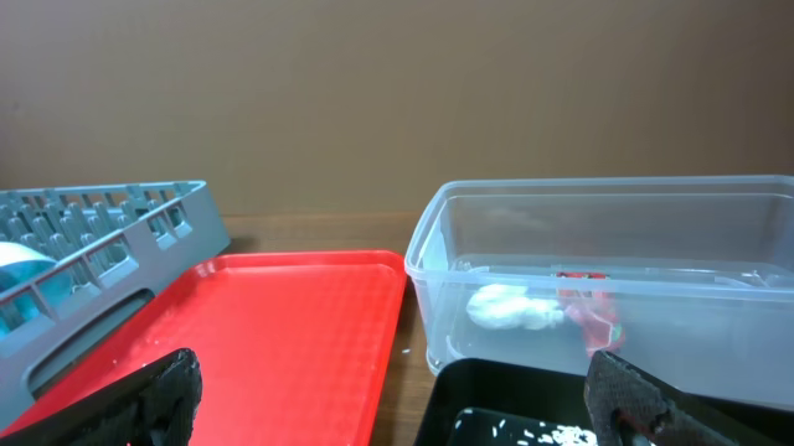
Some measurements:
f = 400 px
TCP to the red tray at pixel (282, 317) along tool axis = 0.27 meters
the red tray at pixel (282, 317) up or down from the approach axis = Down
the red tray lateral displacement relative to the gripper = Left by 0.12 meters
